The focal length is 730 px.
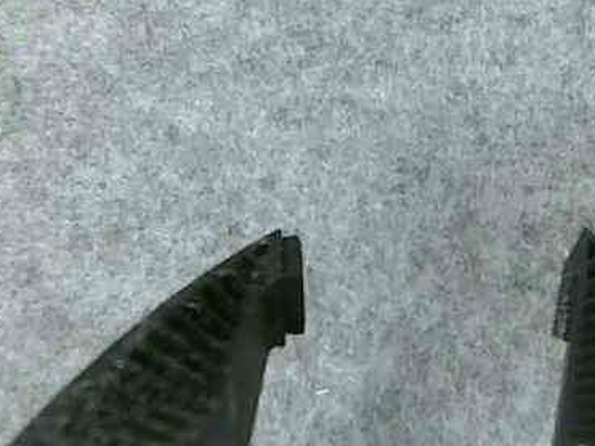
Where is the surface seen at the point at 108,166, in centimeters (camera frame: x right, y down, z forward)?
(-4.3, -1.3, 16.8)

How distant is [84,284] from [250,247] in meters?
0.06

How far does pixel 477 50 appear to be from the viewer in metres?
0.16

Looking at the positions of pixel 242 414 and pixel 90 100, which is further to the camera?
pixel 90 100

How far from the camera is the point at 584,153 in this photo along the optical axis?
0.16 meters

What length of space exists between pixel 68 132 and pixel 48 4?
3.1 centimetres

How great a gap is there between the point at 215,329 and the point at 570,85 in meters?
0.10

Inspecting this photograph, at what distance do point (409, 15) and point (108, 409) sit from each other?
112 millimetres

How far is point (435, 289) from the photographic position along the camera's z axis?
0.16 meters

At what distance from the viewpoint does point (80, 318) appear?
167mm

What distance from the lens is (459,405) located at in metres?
0.16

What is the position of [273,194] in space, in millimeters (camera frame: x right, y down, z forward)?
(-5, -6, 166)

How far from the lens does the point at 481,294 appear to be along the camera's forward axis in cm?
16.2

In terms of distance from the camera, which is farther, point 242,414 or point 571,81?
point 571,81

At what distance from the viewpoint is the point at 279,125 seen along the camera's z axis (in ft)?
0.55

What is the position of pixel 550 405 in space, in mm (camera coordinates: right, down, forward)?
(56, 40, 161)

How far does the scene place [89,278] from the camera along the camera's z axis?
0.550ft

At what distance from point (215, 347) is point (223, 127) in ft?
0.24

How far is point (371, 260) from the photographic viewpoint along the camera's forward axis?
0.537 feet
